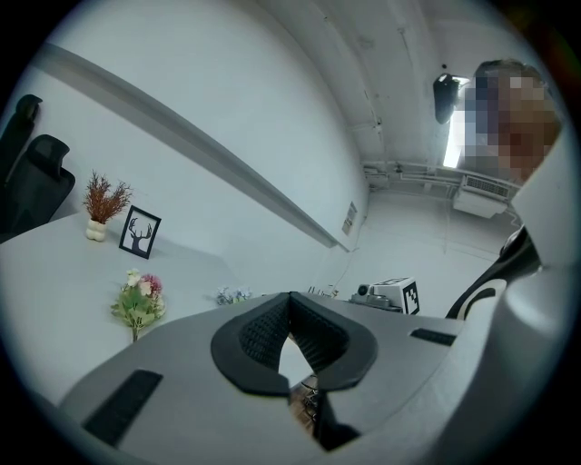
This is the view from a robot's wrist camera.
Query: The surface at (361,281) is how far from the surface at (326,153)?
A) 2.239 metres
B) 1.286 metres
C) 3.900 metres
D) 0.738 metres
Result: A
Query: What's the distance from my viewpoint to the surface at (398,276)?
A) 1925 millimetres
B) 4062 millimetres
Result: A
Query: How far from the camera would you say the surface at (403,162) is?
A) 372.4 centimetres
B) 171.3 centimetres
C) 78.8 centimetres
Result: B
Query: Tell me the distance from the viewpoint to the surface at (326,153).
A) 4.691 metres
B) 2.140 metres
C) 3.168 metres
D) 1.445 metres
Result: D
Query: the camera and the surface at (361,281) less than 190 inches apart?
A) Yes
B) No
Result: A
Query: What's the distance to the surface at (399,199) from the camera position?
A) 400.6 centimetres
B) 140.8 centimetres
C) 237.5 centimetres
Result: C
